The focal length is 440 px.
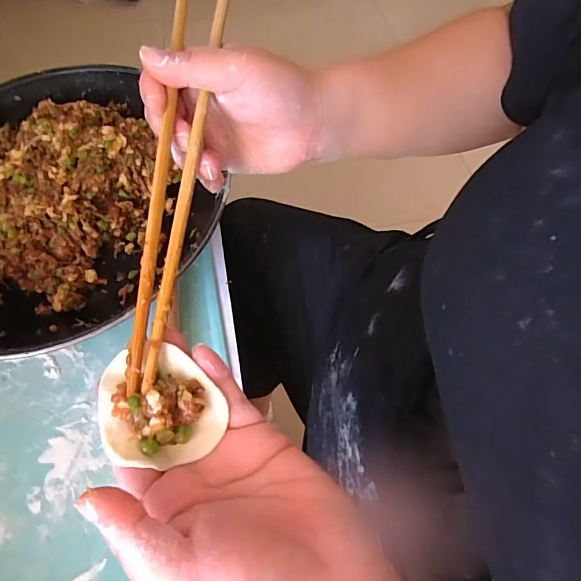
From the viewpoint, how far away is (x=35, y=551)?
31.3 cm

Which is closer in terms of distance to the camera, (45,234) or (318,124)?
(318,124)

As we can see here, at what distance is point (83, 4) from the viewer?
164.0 cm

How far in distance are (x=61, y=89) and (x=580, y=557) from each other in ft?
1.706

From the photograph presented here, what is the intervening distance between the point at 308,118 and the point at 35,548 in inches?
13.68

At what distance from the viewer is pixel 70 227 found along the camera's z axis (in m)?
0.383

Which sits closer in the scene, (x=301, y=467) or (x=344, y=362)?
(x=301, y=467)

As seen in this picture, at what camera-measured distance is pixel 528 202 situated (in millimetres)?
194

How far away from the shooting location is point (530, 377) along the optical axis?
0.177 meters

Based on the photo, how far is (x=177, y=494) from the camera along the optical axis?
195 millimetres

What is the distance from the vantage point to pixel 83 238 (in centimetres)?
39.3

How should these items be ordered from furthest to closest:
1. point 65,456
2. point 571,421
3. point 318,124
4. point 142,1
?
point 142,1 → point 65,456 → point 318,124 → point 571,421

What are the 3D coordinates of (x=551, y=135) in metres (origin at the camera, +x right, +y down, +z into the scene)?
(0.111, -0.069, 0.204)

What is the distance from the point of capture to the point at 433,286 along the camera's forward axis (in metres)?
0.227

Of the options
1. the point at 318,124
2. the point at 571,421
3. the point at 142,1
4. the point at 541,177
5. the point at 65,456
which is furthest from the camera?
the point at 142,1

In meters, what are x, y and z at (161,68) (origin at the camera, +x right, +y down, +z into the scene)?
(-0.070, -0.120, 0.223)

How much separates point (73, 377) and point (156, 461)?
0.708 feet

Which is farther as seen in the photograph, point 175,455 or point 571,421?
point 175,455

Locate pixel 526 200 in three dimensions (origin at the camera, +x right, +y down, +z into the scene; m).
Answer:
(0.095, -0.038, 0.194)

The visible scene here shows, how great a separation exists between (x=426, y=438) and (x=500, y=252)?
126mm

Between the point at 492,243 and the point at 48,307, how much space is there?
0.362 metres

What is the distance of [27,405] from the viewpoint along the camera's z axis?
0.358 metres

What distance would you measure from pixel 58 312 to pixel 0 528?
168mm
